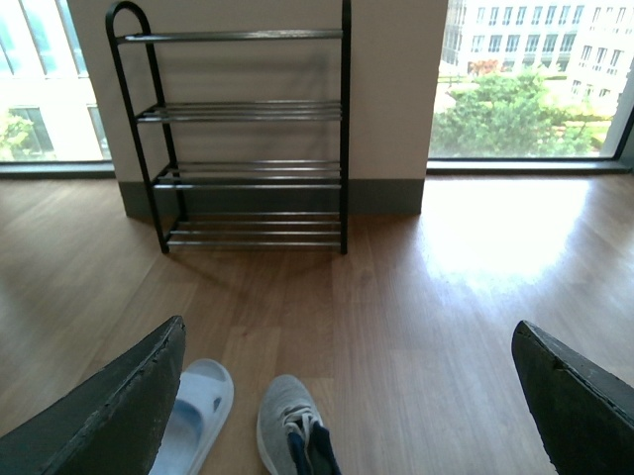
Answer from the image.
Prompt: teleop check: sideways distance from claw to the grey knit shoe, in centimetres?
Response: Left 3.7 cm.

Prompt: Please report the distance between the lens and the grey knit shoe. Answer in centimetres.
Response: Roughly 48.0 cm.

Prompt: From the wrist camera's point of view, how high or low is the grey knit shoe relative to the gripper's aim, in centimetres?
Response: Down 38.0 cm.

